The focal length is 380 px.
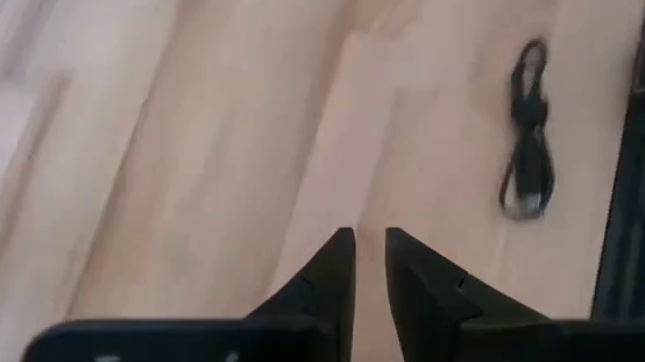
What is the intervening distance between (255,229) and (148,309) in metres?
0.093

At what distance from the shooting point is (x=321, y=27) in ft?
0.940

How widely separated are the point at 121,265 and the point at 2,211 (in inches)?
4.22

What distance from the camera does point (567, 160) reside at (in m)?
0.248

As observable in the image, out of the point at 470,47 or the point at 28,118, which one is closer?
the point at 470,47

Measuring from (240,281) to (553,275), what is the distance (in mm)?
209

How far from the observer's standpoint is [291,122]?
27.7 centimetres

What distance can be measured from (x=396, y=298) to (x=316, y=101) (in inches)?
8.19

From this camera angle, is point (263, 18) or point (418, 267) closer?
point (418, 267)

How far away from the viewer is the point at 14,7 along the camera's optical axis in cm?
32.3

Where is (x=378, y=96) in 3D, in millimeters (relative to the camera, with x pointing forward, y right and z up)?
(272, 41, 62)

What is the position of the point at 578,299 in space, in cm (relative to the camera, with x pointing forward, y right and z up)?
(23.4, 16.4, -7.6)

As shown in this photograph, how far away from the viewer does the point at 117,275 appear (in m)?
0.274

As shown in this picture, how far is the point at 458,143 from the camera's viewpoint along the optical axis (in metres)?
0.260

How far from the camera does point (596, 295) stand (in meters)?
0.232

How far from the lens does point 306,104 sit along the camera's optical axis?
27.8cm

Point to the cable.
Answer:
(529, 133)
